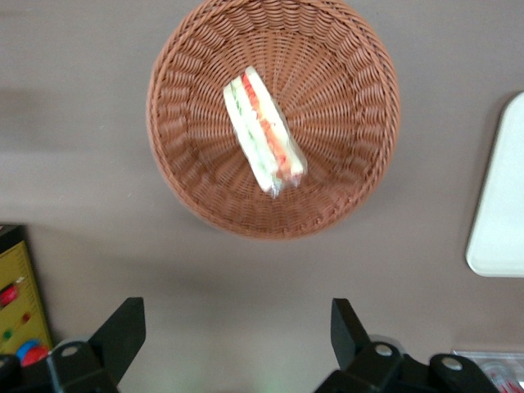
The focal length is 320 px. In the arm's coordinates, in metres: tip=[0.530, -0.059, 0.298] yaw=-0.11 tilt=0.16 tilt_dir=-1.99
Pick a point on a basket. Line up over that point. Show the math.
Basket: at (196, 196)
Spot straight below the gripper: (264, 172)
Gap right in the image ~ -0.086 m
Gap up in the image ~ -0.022 m
Image right, in the arm's axes = (cos(yaw), sin(yaw)) = (cos(-0.11), sin(-0.11)) = (0.994, -0.110)
Image up, in the arm's axes = (-sin(yaw), cos(yaw)) = (0.110, 0.994)
Move = gap right * image right + gap up * image up = -0.086 * (0.994, -0.110) + (-0.022) * (0.110, 0.994) = (-0.088, -0.012) m
Target = tip + move = (0.530, -0.059) + (-0.088, -0.012) = (0.442, -0.071) m
Distance to move = sqrt((-0.088)**2 + (-0.012)**2) = 0.089 m
Lined up to begin with (within 0.02 m)? 0.089 >= 0.02, so no
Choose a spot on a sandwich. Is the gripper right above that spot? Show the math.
Sandwich: at (264, 132)
Spot straight below the gripper: (264, 172)
Gap right in the image ~ 0.006 m
Gap up in the image ~ 0.066 m
Image right, in the arm's axes = (cos(yaw), sin(yaw)) = (cos(-0.11), sin(-0.11)) = (0.994, -0.110)
Image up, in the arm's axes = (-sin(yaw), cos(yaw)) = (0.110, 0.994)
Move = gap right * image right + gap up * image up = 0.006 * (0.994, -0.110) + 0.066 * (0.110, 0.994) = (0.013, 0.065) m
Target = tip + move = (0.530, -0.059) + (0.013, 0.065) = (0.543, 0.006) m
Distance to move = sqrt(0.013**2 + 0.065**2) = 0.066 m
Lined up (within 0.02 m)? 0.066 >= 0.02, so no
